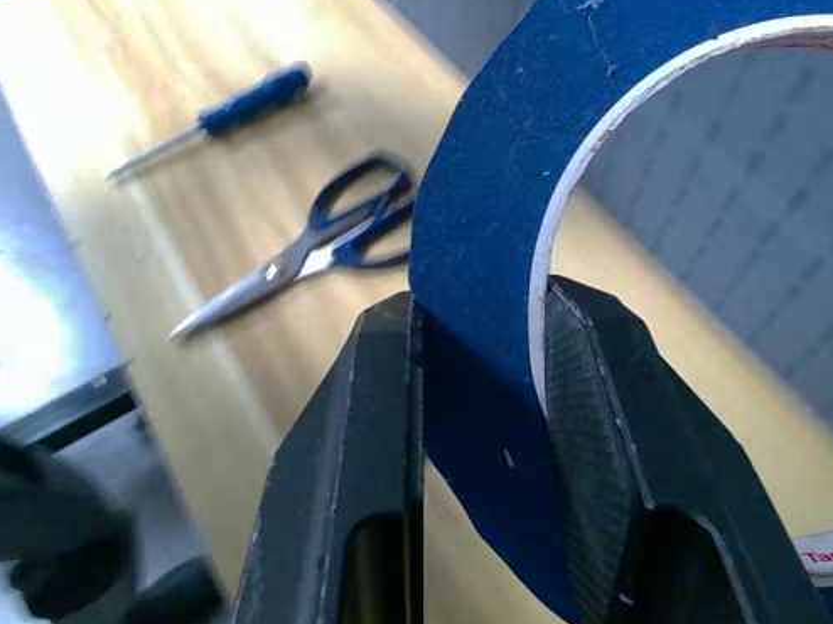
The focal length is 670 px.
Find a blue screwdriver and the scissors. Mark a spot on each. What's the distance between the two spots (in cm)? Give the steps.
Blue screwdriver: pixel (284, 85), depth ≈ 48.0 cm
Scissors: pixel (336, 240), depth ≈ 41.3 cm
Offset across the image ≈ 12.2 cm
Depth offset = 48.0 − 41.3 = 6.7 cm
Total distance = √(offset across the image² + depth offset²) = √(12.2² + 6.7²) = 13.9 cm
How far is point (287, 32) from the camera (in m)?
0.526
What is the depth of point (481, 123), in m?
0.097
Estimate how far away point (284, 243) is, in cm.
41.3
